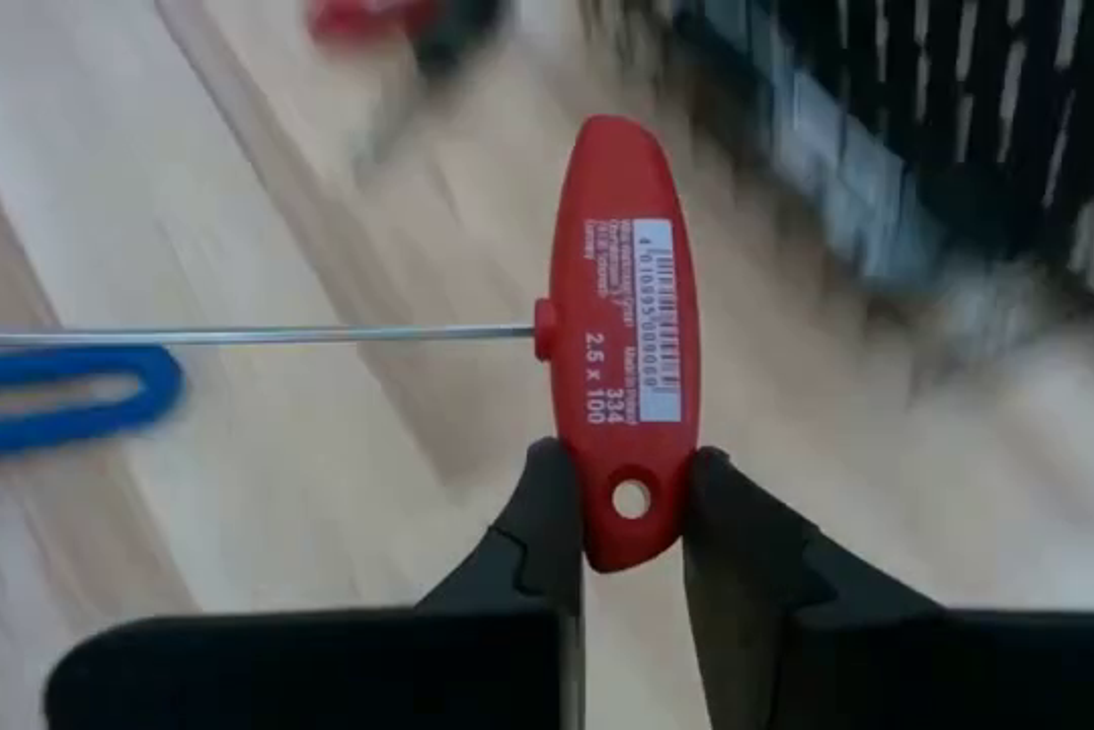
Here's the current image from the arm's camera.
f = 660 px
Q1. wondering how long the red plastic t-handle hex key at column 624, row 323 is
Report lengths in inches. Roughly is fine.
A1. roughly 3 in

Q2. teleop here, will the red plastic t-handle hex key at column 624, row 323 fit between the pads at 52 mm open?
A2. yep

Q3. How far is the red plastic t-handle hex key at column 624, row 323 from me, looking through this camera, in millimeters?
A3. roughly 98 mm

